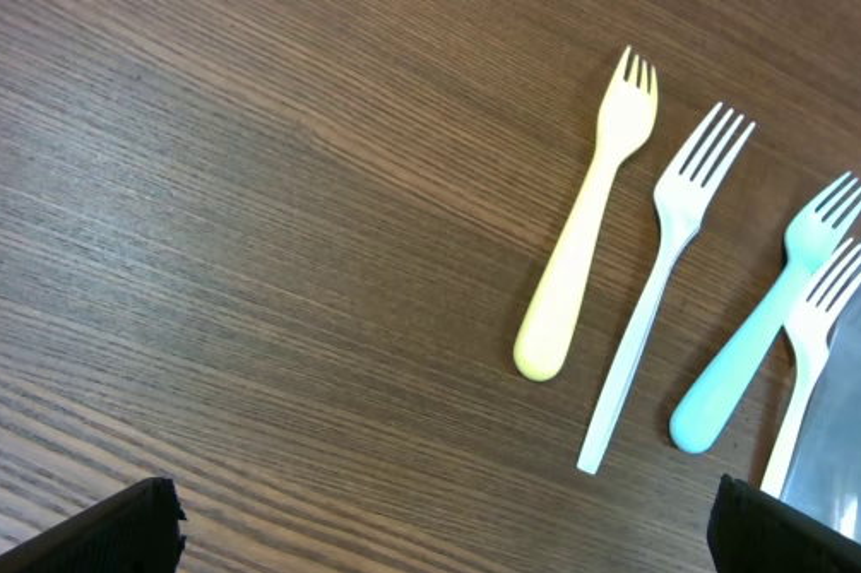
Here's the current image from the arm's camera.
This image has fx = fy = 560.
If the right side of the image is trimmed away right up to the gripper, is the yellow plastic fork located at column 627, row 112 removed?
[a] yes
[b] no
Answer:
a
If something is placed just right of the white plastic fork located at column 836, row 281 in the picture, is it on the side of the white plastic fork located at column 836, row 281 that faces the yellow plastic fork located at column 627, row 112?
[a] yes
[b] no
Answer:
b
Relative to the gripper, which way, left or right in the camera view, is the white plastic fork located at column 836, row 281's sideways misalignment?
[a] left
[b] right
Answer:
b
